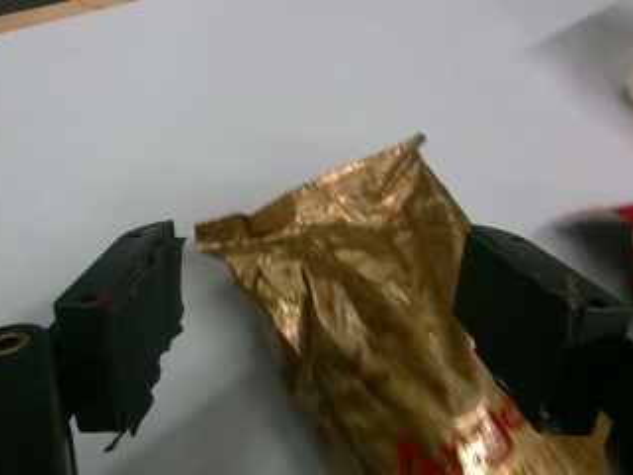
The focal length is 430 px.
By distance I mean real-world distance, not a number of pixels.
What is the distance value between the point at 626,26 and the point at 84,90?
37.2cm

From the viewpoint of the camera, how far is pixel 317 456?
12.6cm

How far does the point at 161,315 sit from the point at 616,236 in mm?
211

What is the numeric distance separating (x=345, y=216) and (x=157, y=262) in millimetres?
73

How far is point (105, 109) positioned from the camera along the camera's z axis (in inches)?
6.78

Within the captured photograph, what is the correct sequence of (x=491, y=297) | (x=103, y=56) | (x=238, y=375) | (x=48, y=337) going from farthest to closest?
1. (x=103, y=56)
2. (x=238, y=375)
3. (x=491, y=297)
4. (x=48, y=337)

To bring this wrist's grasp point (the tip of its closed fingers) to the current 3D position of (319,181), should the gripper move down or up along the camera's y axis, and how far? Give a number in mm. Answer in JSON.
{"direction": "up", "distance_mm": 27}

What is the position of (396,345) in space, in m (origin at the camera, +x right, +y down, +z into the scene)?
(0.021, 0.029, 0.119)

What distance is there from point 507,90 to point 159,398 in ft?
0.786

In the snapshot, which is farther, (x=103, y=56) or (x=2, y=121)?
(x=103, y=56)

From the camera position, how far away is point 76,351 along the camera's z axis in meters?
0.063

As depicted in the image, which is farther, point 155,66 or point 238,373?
point 155,66

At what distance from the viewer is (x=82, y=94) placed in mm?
174

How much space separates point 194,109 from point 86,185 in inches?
2.31

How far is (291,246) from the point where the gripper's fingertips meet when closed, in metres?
0.019

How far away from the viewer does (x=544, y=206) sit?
208mm

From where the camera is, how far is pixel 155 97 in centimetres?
18.3

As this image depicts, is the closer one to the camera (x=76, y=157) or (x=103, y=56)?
(x=76, y=157)

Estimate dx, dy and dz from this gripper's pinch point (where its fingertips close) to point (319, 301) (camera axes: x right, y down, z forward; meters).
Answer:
(0.001, 0.011, 0.009)

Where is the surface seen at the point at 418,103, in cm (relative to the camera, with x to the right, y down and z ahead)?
(5.2, -6.9, 22.6)

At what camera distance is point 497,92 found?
0.248 metres

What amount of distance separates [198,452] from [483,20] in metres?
0.300

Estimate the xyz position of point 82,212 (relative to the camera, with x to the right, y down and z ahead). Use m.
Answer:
(-0.083, -0.009, 0.145)

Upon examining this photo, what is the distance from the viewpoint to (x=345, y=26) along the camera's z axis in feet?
0.809

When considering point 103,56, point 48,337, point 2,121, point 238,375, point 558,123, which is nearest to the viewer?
point 48,337

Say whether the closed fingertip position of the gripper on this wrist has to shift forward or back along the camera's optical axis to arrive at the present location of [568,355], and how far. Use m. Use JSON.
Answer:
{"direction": "back", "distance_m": 0.042}

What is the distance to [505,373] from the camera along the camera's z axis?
8.6cm
